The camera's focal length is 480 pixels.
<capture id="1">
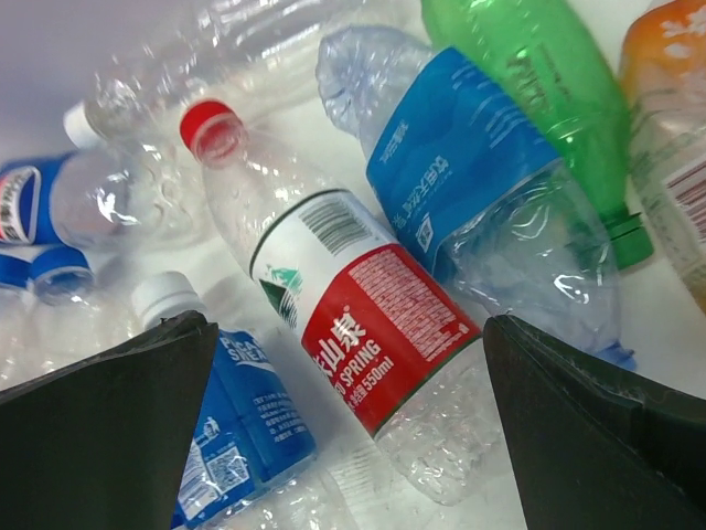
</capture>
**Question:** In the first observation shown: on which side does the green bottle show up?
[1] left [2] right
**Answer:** [2]

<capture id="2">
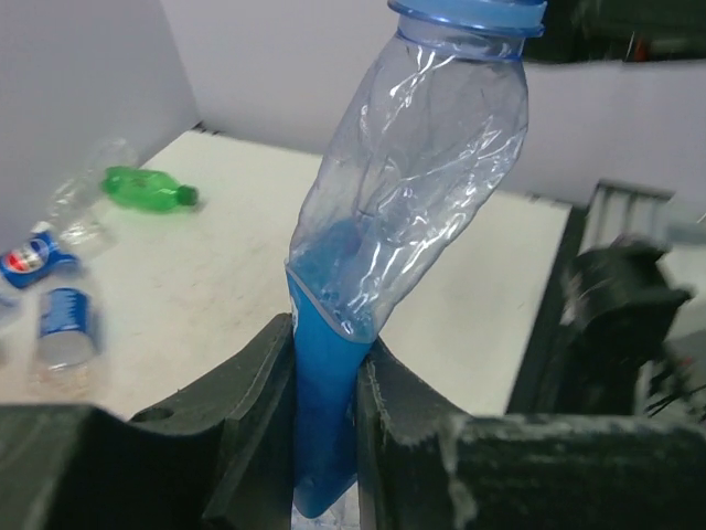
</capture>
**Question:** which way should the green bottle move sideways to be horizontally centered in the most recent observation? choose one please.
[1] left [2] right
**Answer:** [2]

